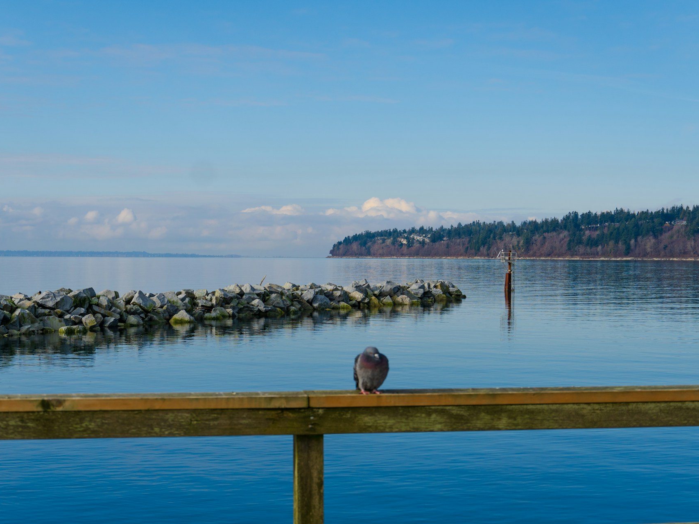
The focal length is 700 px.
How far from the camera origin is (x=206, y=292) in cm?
4060

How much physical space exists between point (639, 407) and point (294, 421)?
208cm

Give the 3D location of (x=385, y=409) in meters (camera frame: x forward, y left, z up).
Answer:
(4.08, -0.21, -0.87)

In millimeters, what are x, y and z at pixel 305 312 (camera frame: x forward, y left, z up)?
(42285, 2660, -3102)

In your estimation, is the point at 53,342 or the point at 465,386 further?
the point at 53,342

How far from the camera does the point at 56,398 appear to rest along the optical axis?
3.90 metres

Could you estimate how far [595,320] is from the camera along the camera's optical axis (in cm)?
3650

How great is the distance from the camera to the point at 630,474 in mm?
11024

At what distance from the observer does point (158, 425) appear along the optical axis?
13.1 ft

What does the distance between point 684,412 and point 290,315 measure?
36634mm

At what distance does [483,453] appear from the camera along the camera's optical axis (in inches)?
482

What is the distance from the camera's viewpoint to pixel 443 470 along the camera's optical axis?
1131cm

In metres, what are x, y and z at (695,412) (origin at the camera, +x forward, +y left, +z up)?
(4.21, -2.10, -0.92)

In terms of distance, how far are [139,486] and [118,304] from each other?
2512cm

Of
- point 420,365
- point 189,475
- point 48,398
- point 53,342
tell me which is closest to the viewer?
point 48,398

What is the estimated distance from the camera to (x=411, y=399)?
4086mm

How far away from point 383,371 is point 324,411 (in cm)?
55

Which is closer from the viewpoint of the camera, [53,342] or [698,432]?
[698,432]

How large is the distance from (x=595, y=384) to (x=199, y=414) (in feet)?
54.9

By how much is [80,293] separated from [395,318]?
54.2ft

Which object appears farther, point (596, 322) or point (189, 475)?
point (596, 322)

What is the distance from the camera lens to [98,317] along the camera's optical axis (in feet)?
107

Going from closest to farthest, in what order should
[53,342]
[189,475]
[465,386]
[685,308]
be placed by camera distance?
[189,475]
[465,386]
[53,342]
[685,308]
